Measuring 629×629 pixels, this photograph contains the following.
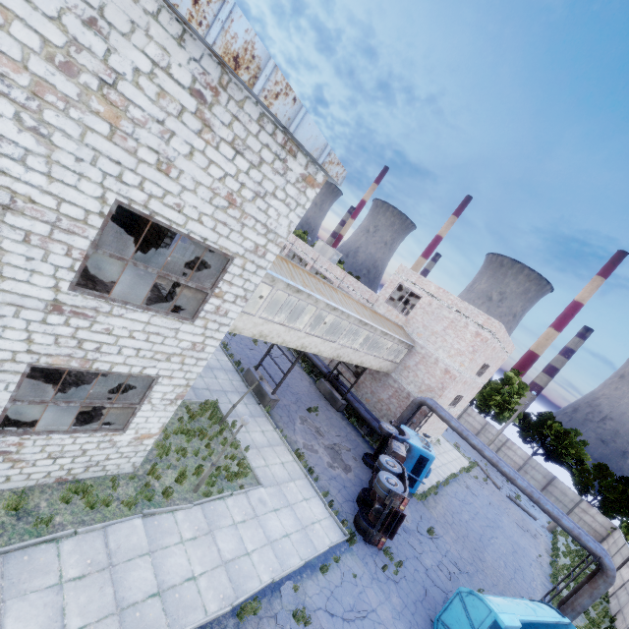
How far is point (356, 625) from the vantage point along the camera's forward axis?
34.2 ft

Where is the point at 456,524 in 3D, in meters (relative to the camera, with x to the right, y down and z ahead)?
(9.31, 13.75, 20.61)

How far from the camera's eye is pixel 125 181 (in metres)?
5.84

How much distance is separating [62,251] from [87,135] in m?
2.13

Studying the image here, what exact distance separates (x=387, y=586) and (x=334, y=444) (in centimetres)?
785

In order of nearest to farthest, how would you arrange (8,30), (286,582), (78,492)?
(8,30) → (78,492) → (286,582)

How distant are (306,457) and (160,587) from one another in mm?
9414

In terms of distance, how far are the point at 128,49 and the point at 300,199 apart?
14.3ft

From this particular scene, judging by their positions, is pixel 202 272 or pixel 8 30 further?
pixel 202 272

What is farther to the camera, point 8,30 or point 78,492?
point 78,492

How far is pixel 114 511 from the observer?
8.95 m

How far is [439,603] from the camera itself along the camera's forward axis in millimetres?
13570

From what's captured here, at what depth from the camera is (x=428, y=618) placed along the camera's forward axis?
12.5 m

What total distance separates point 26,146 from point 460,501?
1180 inches

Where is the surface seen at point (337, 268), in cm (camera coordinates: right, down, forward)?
(236, -466, 3209)

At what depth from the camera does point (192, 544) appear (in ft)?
31.0

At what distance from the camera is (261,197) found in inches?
300

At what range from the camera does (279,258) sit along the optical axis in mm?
14008

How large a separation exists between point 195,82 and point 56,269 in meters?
4.33

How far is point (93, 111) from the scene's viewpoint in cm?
508

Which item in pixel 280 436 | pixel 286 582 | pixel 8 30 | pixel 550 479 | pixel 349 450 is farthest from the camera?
pixel 550 479

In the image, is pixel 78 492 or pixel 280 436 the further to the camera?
pixel 280 436

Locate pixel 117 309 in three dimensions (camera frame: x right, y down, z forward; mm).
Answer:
(-4423, -121, 7059)
